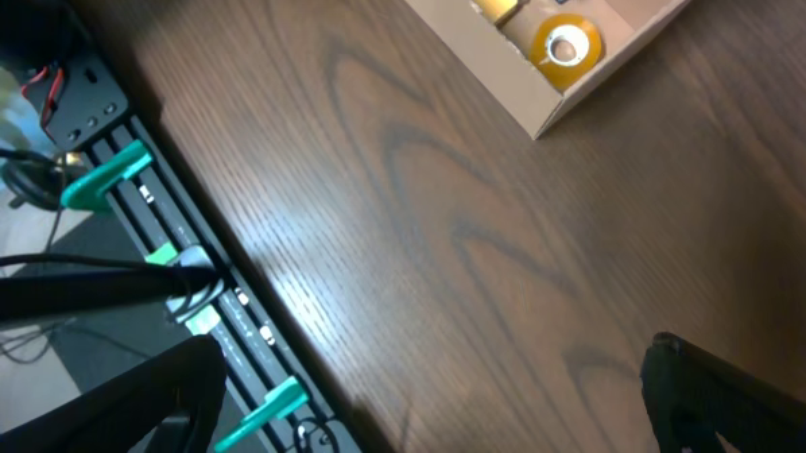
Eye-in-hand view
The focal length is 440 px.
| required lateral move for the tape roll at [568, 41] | right |
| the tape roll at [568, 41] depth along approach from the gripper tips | 0.320m |
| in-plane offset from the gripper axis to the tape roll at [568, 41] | 0.116m right / 0.047m up |
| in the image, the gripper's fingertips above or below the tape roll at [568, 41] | below |
